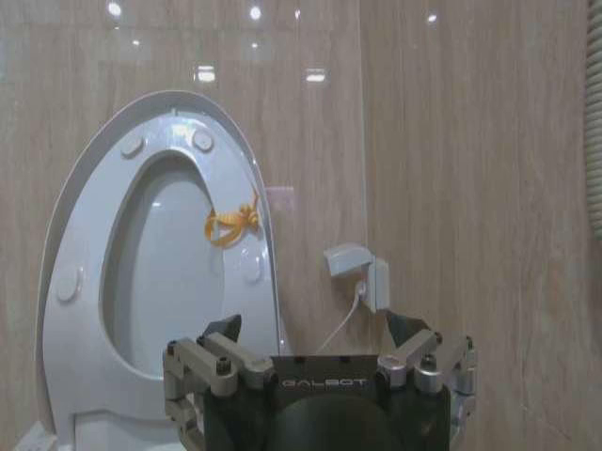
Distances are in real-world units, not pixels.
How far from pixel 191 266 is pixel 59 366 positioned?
232 millimetres

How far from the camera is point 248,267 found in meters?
0.518

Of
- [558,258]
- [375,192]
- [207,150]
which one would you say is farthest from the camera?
[375,192]

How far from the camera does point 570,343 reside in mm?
308

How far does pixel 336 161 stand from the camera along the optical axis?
0.892 meters

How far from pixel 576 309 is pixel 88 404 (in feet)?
2.163

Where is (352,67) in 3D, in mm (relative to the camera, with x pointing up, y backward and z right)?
(361, -902, 147)

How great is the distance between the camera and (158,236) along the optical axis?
58.7cm

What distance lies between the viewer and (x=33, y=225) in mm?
784

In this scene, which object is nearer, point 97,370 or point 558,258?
point 558,258

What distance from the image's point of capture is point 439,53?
51.8 centimetres

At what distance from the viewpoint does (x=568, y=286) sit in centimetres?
30.8

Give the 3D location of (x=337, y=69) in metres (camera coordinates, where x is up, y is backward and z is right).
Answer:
(0.353, -0.899, 0.102)

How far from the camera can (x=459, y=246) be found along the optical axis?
1.587ft

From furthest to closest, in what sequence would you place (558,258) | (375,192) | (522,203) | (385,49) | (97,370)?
(375,192) → (385,49) → (97,370) → (522,203) → (558,258)

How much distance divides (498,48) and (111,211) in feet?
2.080

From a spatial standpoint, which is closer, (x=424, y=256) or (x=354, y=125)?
(x=424, y=256)

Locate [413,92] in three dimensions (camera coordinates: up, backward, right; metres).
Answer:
(0.207, -0.613, 0.224)

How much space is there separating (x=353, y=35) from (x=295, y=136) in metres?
0.290

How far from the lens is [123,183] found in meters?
0.558

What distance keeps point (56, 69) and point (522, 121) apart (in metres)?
1.039

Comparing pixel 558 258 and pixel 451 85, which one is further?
pixel 451 85

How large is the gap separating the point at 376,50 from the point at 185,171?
1.754ft
